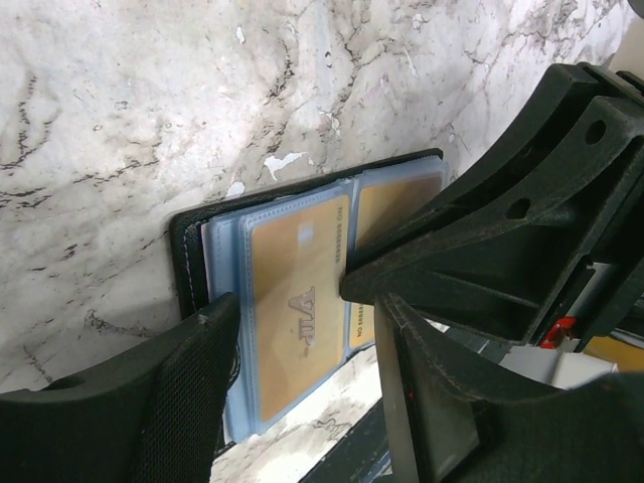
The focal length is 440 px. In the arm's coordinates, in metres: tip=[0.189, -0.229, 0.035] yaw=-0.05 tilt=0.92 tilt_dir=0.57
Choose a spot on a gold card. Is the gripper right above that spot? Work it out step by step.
Gold card: at (300, 240)
Spot straight below the gripper: (268, 283)
Error right in the picture ≈ 0.016 m
Error up in the picture ≈ 0.012 m
Picture right, in the arm's axes = (cos(yaw), sin(yaw)) = (cos(-0.05), sin(-0.05)) = (0.999, -0.050)
Picture up, in the arm's axes = (-sin(yaw), cos(yaw)) = (0.050, 0.999)
Move = error right × picture right + error up × picture up = 0.016 × (0.999, -0.050) + 0.012 × (0.050, 0.999) = (0.017, 0.011) m
Goal = tip + move = (0.189, -0.229) + (0.017, 0.011) = (0.206, -0.218) m
Distance to move = √(0.017² + 0.011²) = 0.02025 m
Lined up (within 0.02 m)? 0.02025 ≥ 0.02, so no
